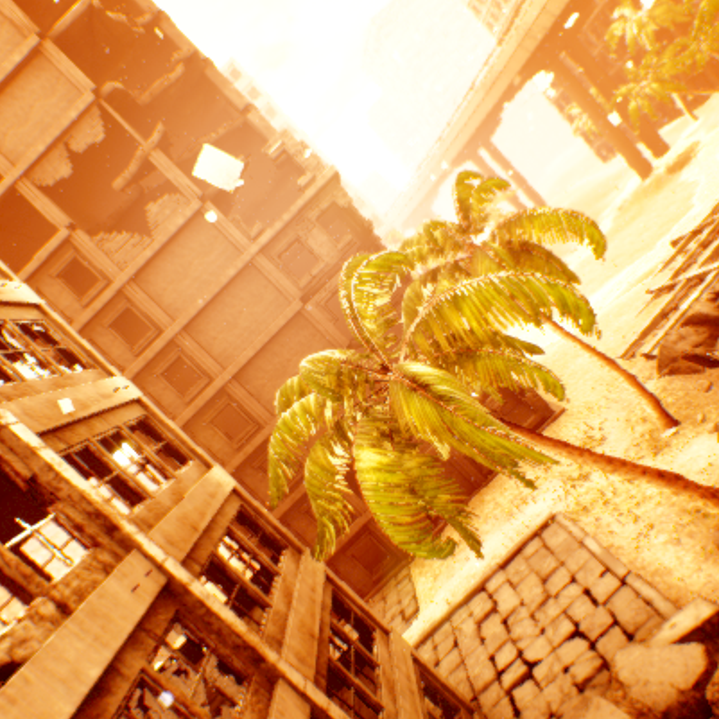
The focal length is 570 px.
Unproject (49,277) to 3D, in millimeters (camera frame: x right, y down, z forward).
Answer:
(-13845, -3610, 26609)

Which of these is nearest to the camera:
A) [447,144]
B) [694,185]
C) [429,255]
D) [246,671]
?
[246,671]

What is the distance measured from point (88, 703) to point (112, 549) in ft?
8.69

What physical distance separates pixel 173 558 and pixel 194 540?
113cm

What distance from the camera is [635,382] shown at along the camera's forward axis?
18717 millimetres

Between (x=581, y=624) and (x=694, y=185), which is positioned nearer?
(x=581, y=624)

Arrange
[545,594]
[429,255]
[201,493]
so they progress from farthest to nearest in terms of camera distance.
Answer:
[429,255], [545,594], [201,493]

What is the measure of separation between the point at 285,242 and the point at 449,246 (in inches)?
372

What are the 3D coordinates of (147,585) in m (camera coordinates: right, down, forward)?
(-2.98, 3.22, 8.11)

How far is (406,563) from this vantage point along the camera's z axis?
2725 centimetres

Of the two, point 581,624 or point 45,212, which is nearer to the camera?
point 581,624

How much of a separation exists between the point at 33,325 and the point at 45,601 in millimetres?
7689

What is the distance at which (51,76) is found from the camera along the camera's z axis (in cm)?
2611

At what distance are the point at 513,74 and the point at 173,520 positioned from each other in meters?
62.8

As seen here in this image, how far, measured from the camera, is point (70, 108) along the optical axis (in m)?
26.2

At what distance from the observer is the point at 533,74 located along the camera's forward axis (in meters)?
60.9

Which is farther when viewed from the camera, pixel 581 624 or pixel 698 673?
pixel 581 624

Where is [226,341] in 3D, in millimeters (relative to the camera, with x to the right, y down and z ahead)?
(-6065, -748, 26884)

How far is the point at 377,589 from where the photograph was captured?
89.5 ft

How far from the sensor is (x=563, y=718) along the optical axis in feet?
39.8

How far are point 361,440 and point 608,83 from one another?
64.7m

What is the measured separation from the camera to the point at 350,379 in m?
12.1

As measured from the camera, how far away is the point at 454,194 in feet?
69.7
